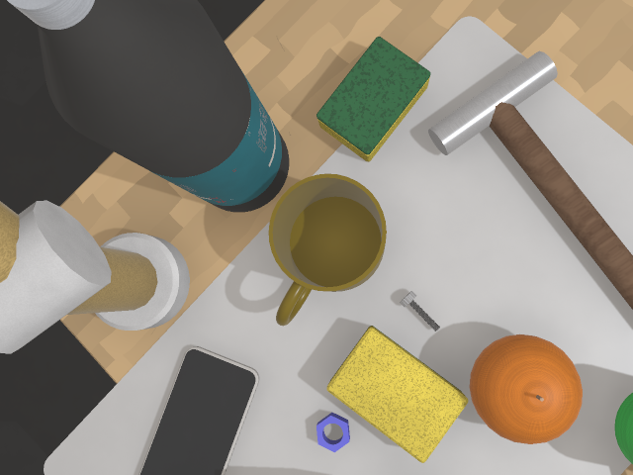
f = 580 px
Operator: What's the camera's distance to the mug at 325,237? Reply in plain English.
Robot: In this image, the depth of the mug at 325,237 is roughly 19.4 inches.
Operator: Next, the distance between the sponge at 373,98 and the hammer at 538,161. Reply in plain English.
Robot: The segment joining the sponge at 373,98 and the hammer at 538,161 has a length of 5.6 inches.
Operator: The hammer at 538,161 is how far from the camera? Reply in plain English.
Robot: The distance between the lens and the hammer at 538,161 is 18.1 inches.
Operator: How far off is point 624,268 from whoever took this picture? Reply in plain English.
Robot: The scene depth at point 624,268 is 17.5 inches.
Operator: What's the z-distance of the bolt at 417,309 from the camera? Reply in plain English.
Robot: The photo places the bolt at 417,309 at a depth of 18.7 inches.
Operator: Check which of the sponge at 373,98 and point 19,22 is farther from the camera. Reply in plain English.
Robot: Measured from the camera, the farther of the sponge at 373,98 and point 19,22 is point 19,22.
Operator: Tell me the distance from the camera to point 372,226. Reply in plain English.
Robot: Point 372,226 sits 19.3 inches from the camera.
